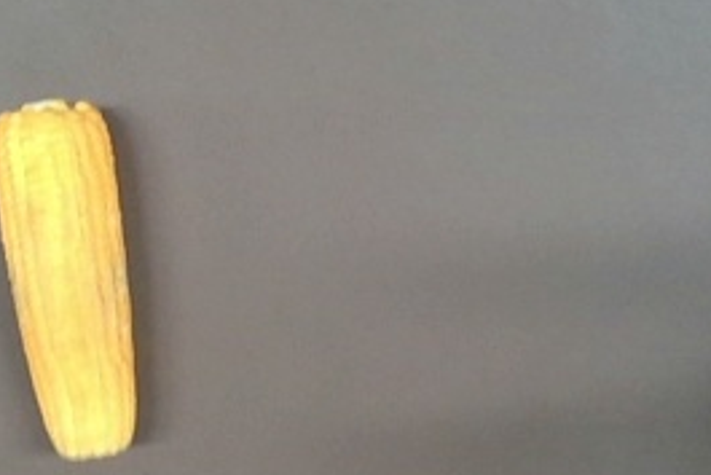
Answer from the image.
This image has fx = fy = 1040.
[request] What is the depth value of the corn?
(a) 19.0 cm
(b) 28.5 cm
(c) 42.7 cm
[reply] (c) 42.7 cm
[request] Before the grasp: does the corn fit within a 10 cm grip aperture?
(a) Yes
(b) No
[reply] (a) Yes
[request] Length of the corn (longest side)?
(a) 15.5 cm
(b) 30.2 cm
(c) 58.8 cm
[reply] (a) 15.5 cm
